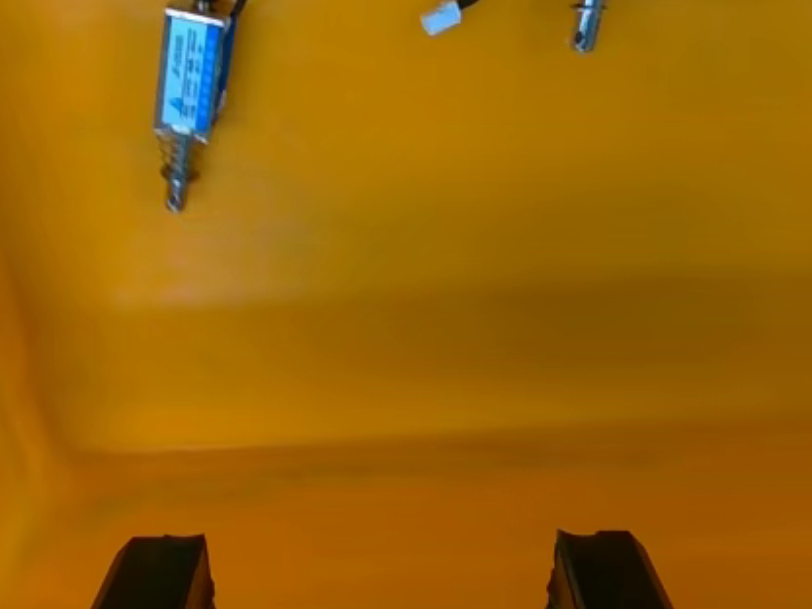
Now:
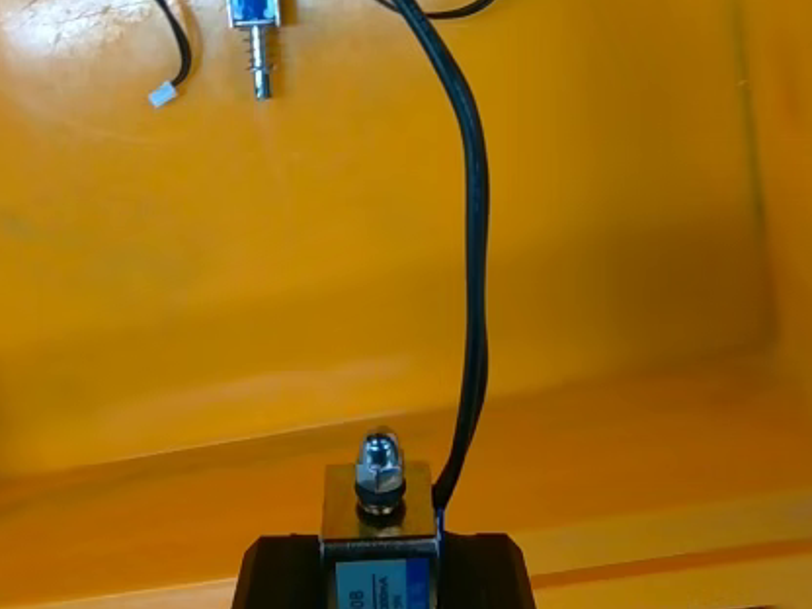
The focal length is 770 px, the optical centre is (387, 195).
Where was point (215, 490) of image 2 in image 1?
[394, 502]
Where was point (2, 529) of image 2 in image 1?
[116, 528]
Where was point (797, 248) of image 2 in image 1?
out of view
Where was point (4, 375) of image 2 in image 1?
[122, 335]
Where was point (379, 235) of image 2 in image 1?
[648, 230]
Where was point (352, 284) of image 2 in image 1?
[597, 280]
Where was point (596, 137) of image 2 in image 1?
out of view
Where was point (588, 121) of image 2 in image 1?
out of view
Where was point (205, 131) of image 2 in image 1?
[475, 73]
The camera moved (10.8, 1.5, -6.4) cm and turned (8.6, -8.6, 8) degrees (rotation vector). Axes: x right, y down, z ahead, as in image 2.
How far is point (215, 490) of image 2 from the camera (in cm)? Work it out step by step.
Match in image 1: (394, 502)
Lens distortion: small
Corrected for the turn = (394, 502) rotated by (-8.6, 8.6, -8) degrees = (571, 640)
Disparity in x = 571 - 215 = 356 px
Pixels from centre = 571 - 387 = 184 px
Depth = (focal length * move right - pixels from centre * move ahead) / disparity = (770 * 10.8 - 184 * (-6.4)) / 356 = (8316 - (-1177.6)) / 356 = 9493.6 / 356 = 26.7 cm
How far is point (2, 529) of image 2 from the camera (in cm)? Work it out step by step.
Match in image 1: (116, 528)
Lens distortion: small
Corrected for the turn = (116, 528) rotated by (-8.6, 8.6, -8) degrees = (282, 689)
Disparity in x = 282 - 2 = 280 px
Pixels from centre = 282 - 387 = -105 px
Depth = (focal length * move right - pixels from centre * move ahead) / disparity = (770 * 10.8 - (-105) * (-6.4)) / 280 = (8316 - 672) / 280 = 7644 / 280 = 27.3 cm
